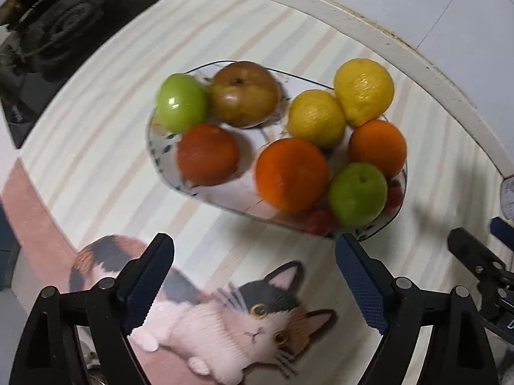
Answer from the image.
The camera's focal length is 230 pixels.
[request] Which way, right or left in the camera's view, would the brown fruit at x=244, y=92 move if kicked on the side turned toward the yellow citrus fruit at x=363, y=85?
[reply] Left
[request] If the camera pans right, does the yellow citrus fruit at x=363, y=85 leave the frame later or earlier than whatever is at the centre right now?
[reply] Later
